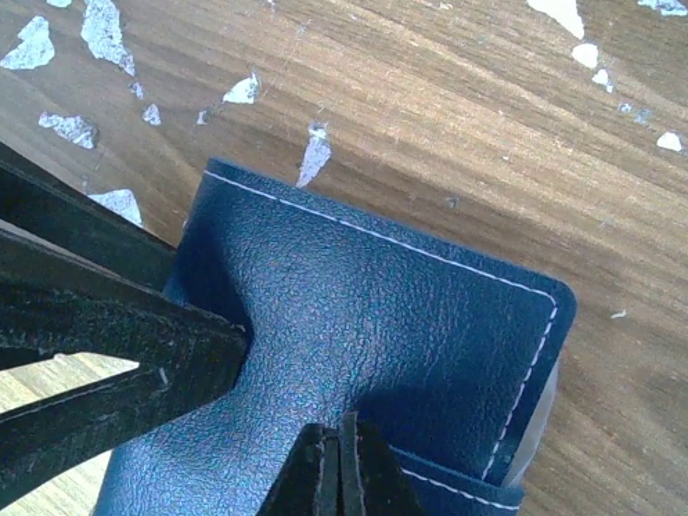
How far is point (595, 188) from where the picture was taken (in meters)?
0.107

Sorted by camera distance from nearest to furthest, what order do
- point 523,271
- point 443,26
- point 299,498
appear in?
point 299,498, point 523,271, point 443,26

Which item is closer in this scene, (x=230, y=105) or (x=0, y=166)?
(x=0, y=166)

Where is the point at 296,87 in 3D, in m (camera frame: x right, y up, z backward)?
(-0.011, 0.039, -0.125)

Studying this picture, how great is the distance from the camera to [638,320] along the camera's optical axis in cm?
10.4

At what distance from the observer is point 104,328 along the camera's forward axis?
0.079 meters

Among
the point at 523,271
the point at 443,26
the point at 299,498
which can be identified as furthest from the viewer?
the point at 443,26

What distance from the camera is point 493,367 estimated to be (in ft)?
0.305

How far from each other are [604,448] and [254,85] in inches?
4.28

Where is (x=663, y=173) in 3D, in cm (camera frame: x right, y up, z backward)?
(6.1, 1.6, -10.4)

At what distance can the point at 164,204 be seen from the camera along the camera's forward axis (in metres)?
0.133

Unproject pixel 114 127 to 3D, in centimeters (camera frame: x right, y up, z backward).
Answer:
(-5.9, 3.3, -13.8)

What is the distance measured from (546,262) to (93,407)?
3.51 inches

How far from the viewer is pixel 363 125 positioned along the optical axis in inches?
4.73

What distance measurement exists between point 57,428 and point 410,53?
0.100 m

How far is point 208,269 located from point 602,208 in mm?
79

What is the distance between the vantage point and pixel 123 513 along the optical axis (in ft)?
0.352

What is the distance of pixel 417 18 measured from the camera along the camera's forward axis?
4.62 inches

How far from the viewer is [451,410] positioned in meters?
0.095

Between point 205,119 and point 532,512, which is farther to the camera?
point 205,119

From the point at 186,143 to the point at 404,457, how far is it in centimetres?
8.8

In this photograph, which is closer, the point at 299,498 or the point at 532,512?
the point at 299,498
